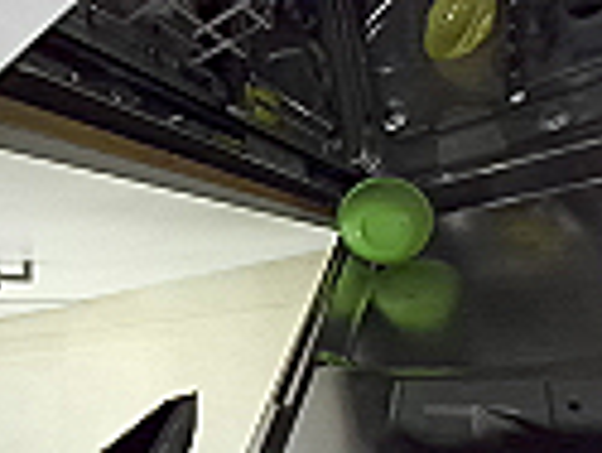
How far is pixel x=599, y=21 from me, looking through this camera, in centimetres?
65.0 centimetres
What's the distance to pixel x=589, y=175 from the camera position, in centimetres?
57.7 centimetres
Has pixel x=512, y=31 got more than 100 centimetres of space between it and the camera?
no
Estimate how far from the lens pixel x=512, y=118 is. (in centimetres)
69.4 centimetres
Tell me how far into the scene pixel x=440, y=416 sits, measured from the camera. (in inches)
11.9 inches
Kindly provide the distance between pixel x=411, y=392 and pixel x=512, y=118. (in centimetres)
52.6 centimetres
